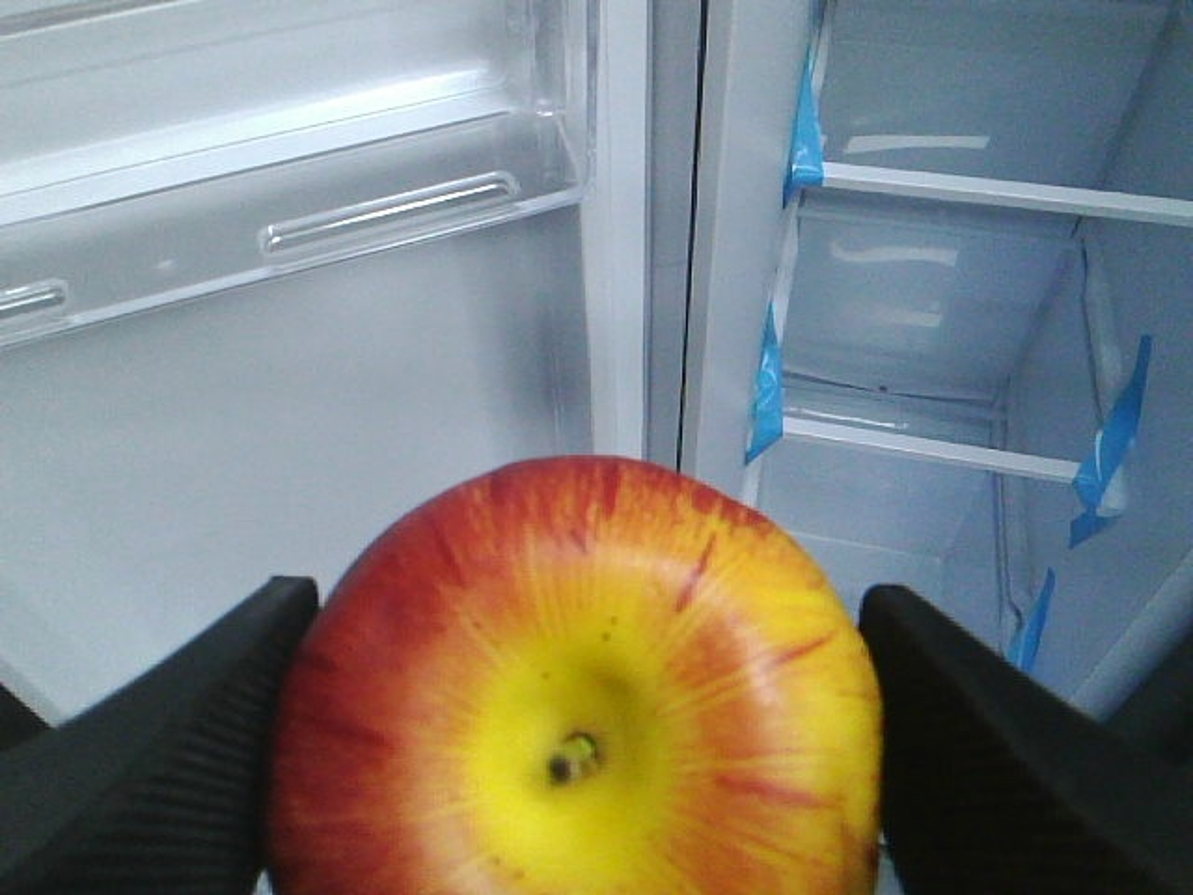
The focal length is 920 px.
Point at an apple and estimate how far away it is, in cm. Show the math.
Location: (582, 681)
Opposite edges: (287, 675), (873, 675)
Size in pixels = 873 - 287 = 586 px
Real size: about 6.3 cm
Distance = focal length * real size / size in pixels = 920 * 6.3 / 586 = 9.9 cm
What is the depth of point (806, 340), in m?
1.168
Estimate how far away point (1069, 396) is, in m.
0.901
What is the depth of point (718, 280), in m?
0.530
